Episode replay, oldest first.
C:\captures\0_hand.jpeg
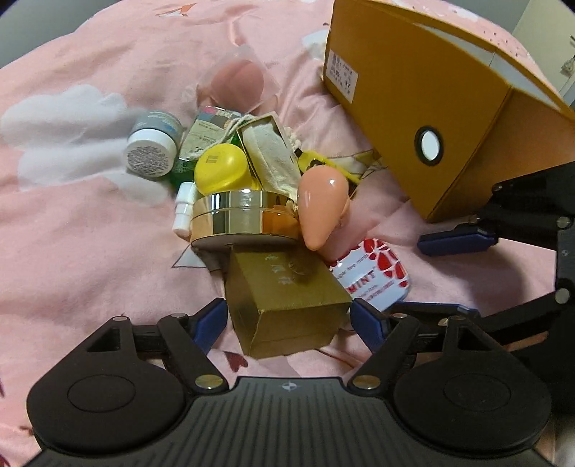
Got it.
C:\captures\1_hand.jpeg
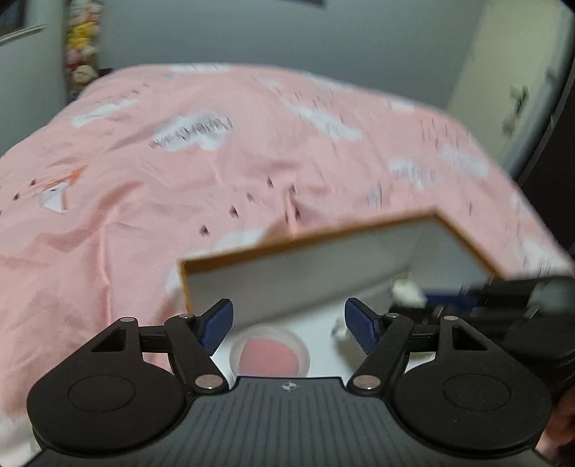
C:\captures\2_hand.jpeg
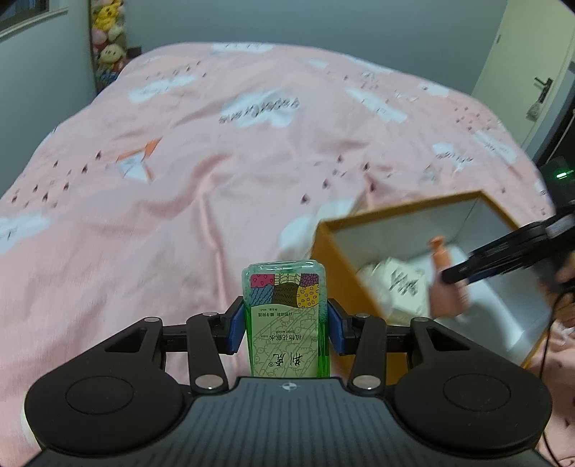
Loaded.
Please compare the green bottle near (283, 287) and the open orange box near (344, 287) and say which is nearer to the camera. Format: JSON {"answer": "green bottle"}
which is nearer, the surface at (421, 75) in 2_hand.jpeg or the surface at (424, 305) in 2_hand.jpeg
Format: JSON {"answer": "surface at (424, 305) in 2_hand.jpeg"}
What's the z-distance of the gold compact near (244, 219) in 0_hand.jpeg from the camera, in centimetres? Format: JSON {"answer_cm": 15.4}
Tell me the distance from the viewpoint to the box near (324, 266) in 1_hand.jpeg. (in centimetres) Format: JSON {"answer_cm": 26.8}
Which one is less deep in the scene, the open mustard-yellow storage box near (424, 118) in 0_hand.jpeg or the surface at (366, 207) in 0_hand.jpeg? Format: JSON {"answer": "open mustard-yellow storage box near (424, 118) in 0_hand.jpeg"}
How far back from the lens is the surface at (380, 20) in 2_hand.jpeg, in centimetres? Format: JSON {"answer_cm": 141.7}
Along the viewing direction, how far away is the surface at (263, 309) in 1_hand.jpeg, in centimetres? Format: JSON {"answer_cm": 26.6}
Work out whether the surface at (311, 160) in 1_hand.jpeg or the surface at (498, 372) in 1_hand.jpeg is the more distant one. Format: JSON {"answer": "surface at (311, 160) in 1_hand.jpeg"}
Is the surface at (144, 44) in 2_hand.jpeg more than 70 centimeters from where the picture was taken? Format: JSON {"answer": true}
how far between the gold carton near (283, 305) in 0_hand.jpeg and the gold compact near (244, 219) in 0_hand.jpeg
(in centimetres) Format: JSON {"answer_cm": 5.6}
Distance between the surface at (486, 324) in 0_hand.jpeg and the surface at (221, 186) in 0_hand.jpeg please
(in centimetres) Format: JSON {"answer_cm": 16.1}
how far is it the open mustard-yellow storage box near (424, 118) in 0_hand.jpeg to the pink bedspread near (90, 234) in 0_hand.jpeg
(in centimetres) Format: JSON {"answer_cm": 21.0}
